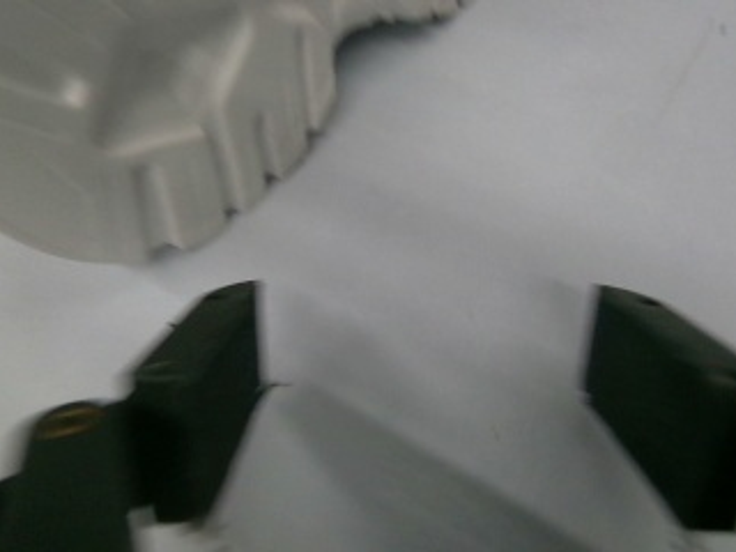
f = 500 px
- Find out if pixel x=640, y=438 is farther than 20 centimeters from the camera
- no
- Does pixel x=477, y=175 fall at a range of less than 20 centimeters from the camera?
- yes
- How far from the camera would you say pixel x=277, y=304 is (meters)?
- 0.127 meters
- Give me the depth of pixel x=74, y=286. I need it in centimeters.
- 13.3 centimeters
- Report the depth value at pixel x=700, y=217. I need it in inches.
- 5.0 inches
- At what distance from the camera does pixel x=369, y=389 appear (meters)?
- 0.116 meters
